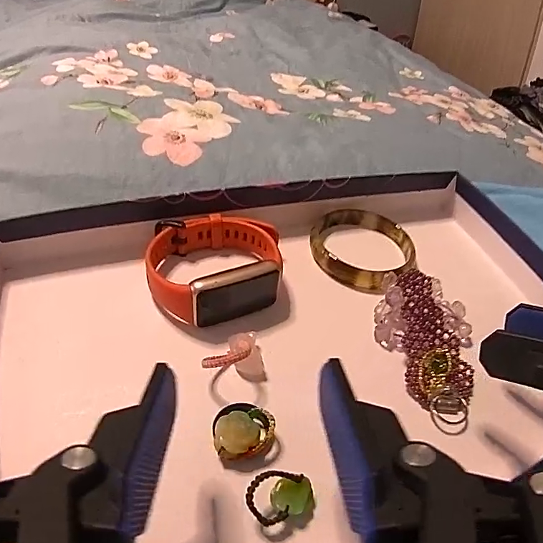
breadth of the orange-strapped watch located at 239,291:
61 millimeters
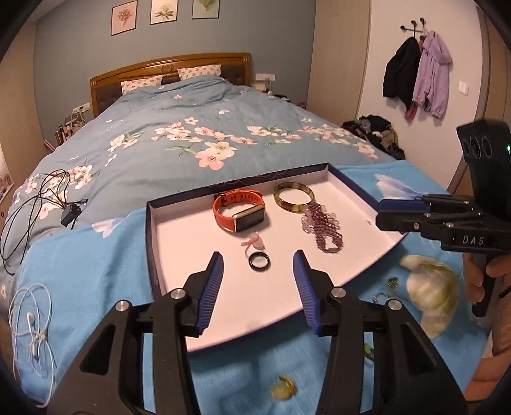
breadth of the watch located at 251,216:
62 millimeters
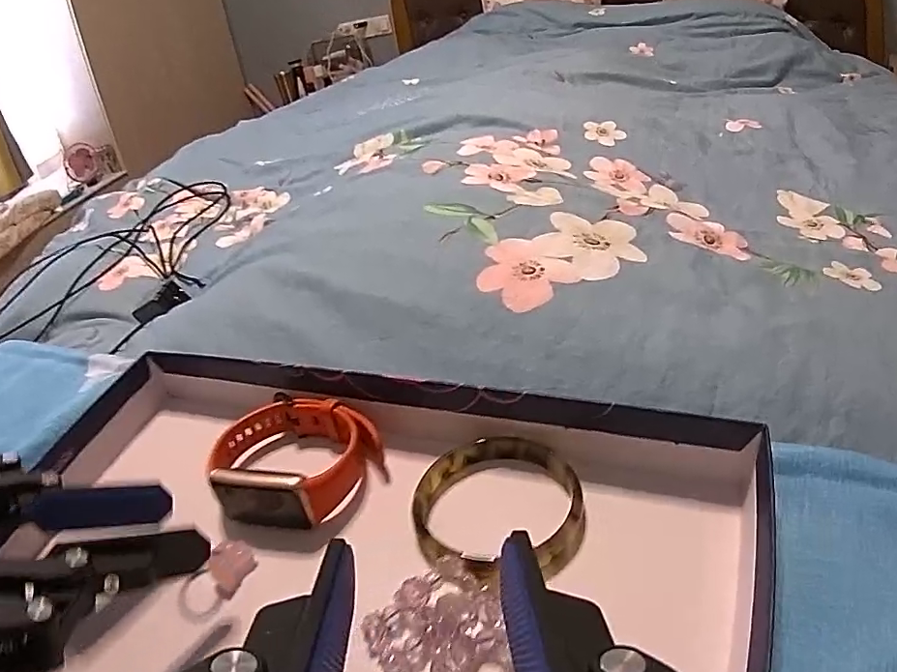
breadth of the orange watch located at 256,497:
67 millimeters
